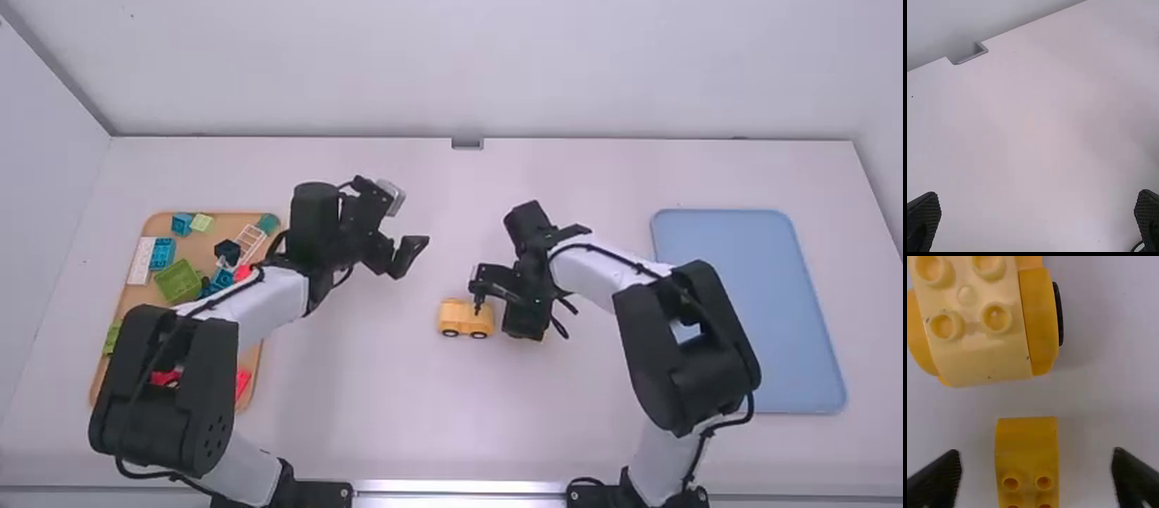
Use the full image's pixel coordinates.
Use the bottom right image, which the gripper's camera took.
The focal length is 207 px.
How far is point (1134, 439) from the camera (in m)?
0.12
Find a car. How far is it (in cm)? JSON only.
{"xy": [980, 355], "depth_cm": 6.6}
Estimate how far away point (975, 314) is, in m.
0.06
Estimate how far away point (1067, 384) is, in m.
0.11
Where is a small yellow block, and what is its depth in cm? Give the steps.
Location: (1026, 437)
Endpoints: (995, 462), (1058, 462)
Apparent span = 1058 − 995 = 63 px
True span ≈ 3.0 cm
Distance from the camera = focal length × true span / apparent span = 207 × 3.0 / 63 = 9.9 cm
